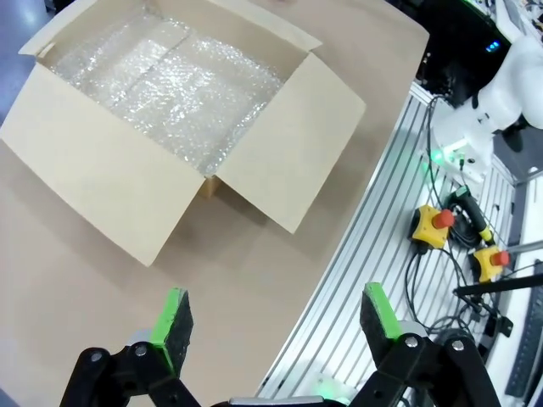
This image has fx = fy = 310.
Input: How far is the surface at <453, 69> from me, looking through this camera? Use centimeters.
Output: Somewhere near 180.1 centimeters.
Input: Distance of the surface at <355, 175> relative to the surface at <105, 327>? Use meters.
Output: I'd say 0.456 meters.
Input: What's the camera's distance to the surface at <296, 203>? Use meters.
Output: 0.377 meters from the camera.
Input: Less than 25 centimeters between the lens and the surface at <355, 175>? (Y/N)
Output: N
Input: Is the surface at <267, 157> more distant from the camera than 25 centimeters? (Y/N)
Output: Y
